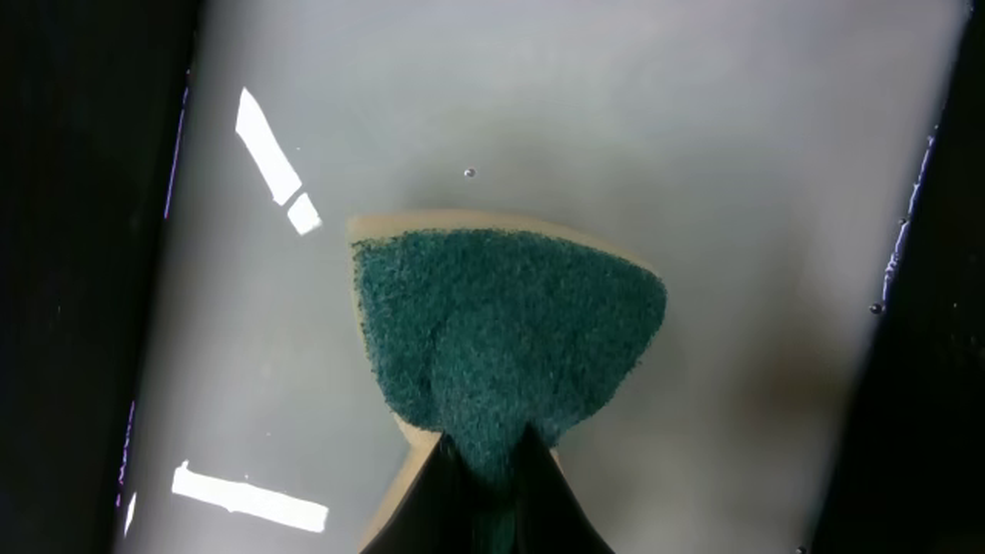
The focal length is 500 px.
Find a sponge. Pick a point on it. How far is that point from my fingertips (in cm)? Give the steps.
Where the fingertips would meet: at (488, 455), depth ≈ 9.5 cm
Sponge: at (511, 310), depth ≈ 9.3 cm
Forward = object depth - fingertip depth = 9.3 - 9.5 = -0.2 cm
Right of the fingertips ≈ 0.4 cm
Down from the fingertips ≈ -2.8 cm
Straight-line distance = sqrt(forward^2 + right^2 + down^2) = sqrt((-0.2)^2 + 0.4^2 + (-2.8)^2) = 2.8 cm
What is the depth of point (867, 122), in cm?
11.8
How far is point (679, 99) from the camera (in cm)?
11.6
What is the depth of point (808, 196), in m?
0.119
